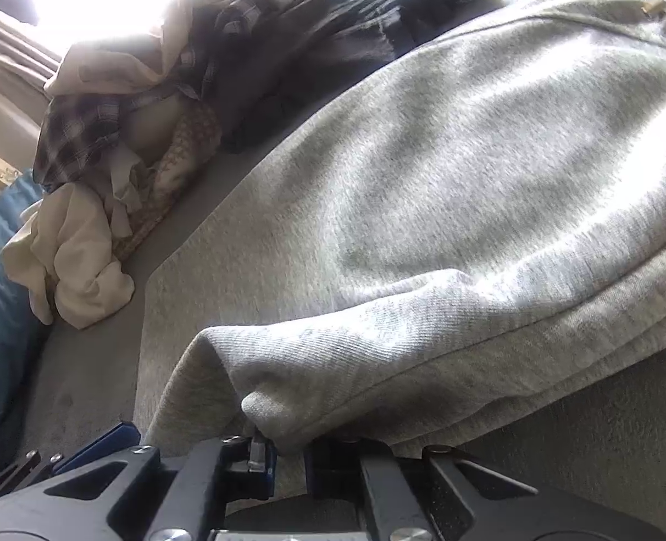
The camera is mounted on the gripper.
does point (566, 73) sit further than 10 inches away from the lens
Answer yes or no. No
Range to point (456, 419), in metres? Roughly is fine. 0.10 metres
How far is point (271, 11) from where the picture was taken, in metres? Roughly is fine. 0.36 metres
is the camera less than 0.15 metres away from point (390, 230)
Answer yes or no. No
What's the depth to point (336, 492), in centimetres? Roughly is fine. 9 centimetres
